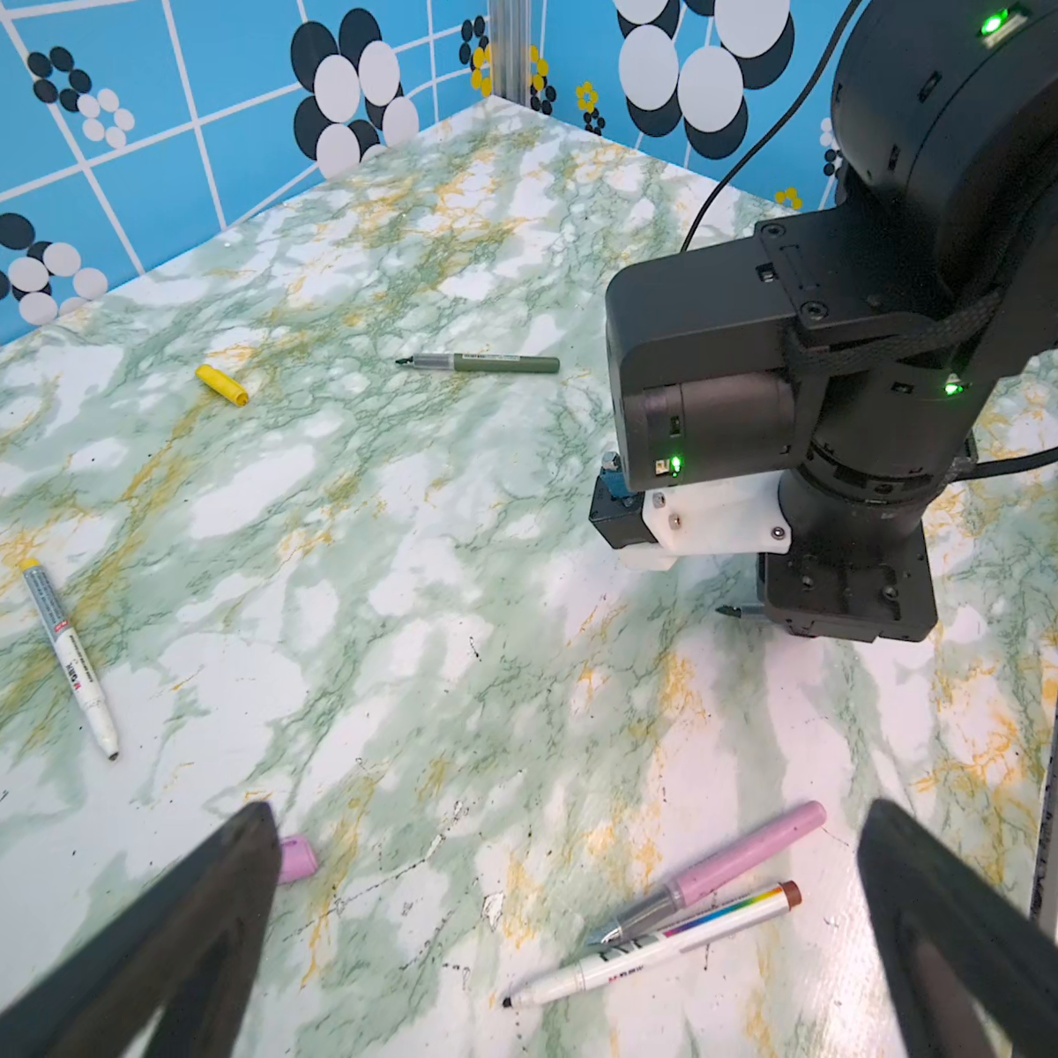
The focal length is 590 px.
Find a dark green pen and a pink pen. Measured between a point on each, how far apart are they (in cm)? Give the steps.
Dark green pen: pixel (437, 361), depth ≈ 44.5 cm
Pink pen: pixel (719, 868), depth ≈ 26.0 cm
Gap across the image ≈ 29.5 cm
Depth gap = 44.5 - 26.0 = 18.5 cm
Total distance = √(gap across the image² + depth gap²) = √(29.5² + 18.5²) = 34.8 cm
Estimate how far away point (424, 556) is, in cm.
35.4
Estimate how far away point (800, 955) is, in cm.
25.3
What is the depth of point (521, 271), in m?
0.53
